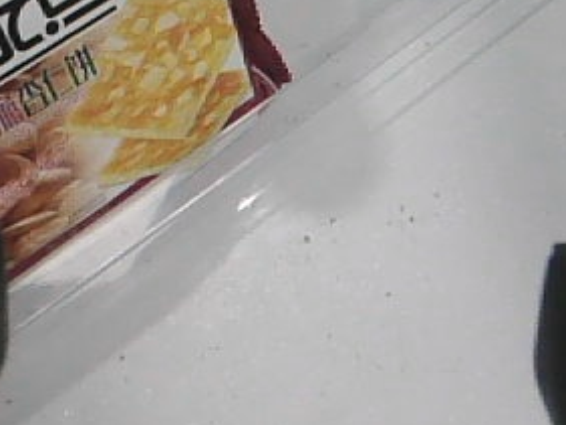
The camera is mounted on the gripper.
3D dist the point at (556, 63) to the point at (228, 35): 14.9 centimeters
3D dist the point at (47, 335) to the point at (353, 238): 11.6 centimeters
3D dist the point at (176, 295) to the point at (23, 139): 8.7 centimeters
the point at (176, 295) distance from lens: 36.8 centimeters
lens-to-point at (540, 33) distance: 42.1 centimeters
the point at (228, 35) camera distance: 35.1 centimeters
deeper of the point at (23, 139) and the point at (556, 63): the point at (556, 63)
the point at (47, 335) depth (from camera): 36.2 centimeters
